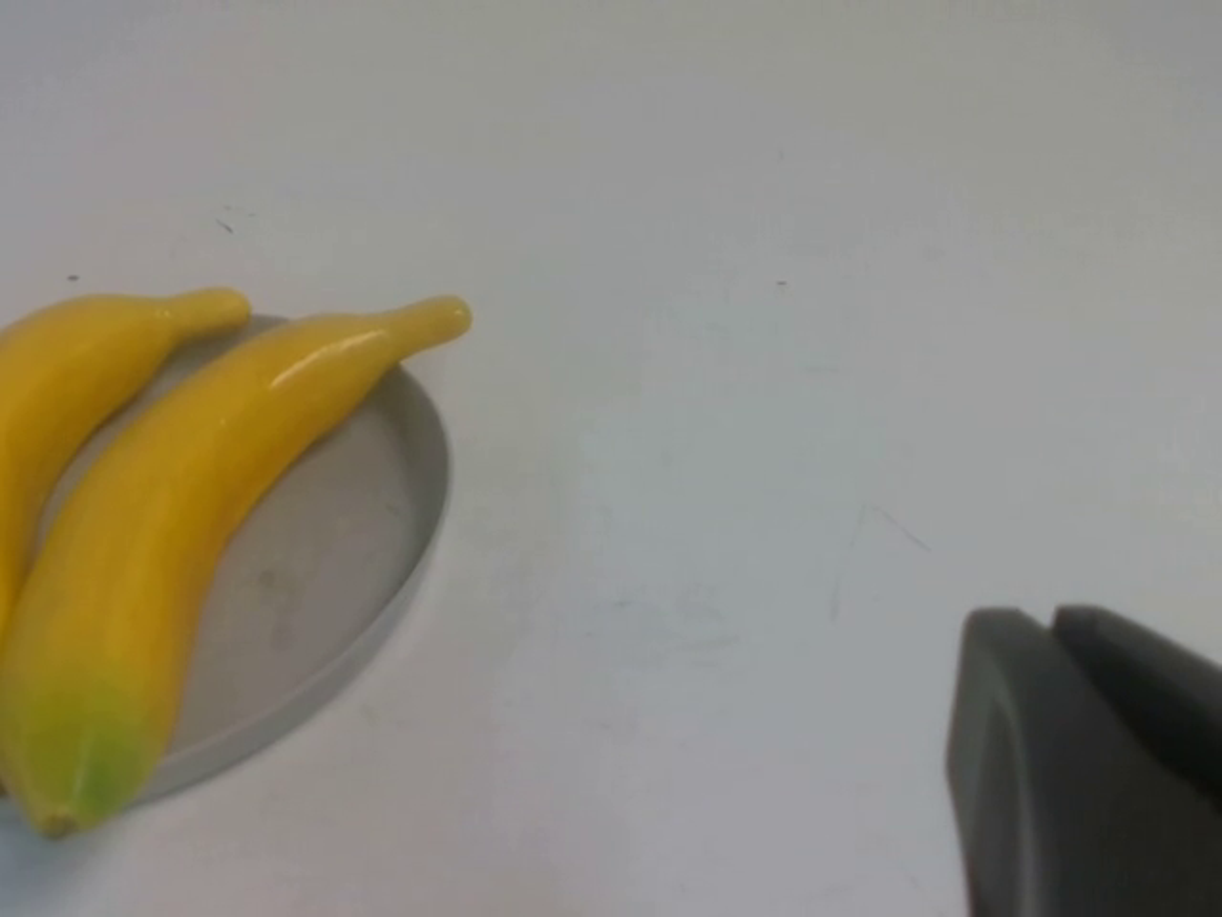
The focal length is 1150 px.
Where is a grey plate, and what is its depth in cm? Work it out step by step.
Pixel: (363, 553)
Opposite edges: (152, 797), (438, 415)
Apparent span = sqrt((438 - 152)**2 + (797 - 415)**2) = 477 px
Physical span ~ 13.7 cm
Distance = focal length * physical span / apparent span = 1150 * 13.7 / 477 = 33.0 cm
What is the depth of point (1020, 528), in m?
0.333
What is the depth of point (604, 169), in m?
0.511
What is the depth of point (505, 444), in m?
0.369
